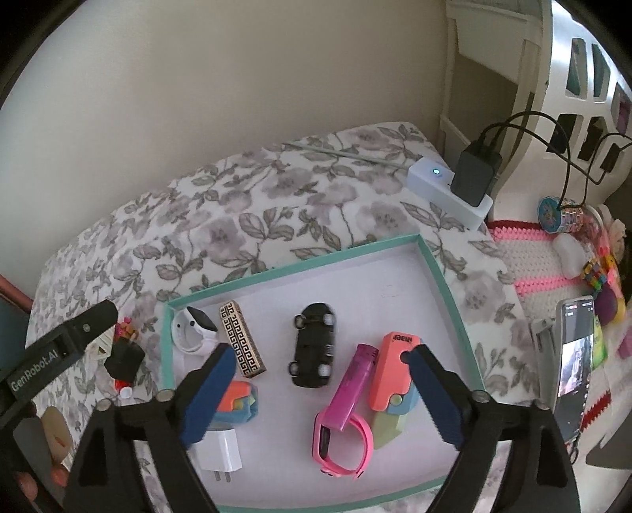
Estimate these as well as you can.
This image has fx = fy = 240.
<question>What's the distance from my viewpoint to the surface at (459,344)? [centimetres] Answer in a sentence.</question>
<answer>The picture puts the surface at (459,344) at a depth of 19.2 centimeters.</answer>
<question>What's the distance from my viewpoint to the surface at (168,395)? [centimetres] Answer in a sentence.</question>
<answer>The picture puts the surface at (168,395) at a depth of 6.3 centimeters.</answer>
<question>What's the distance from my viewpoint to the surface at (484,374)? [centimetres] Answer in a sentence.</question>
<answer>The picture puts the surface at (484,374) at a depth of 18.5 centimeters.</answer>
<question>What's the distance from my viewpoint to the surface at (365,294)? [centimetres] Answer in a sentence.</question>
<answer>The picture puts the surface at (365,294) at a depth of 24.2 centimeters.</answer>
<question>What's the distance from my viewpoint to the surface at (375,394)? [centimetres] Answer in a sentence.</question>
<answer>The picture puts the surface at (375,394) at a depth of 17.9 centimeters.</answer>
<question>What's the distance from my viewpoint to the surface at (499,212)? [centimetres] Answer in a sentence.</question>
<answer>The picture puts the surface at (499,212) at a depth of 25.6 centimeters.</answer>
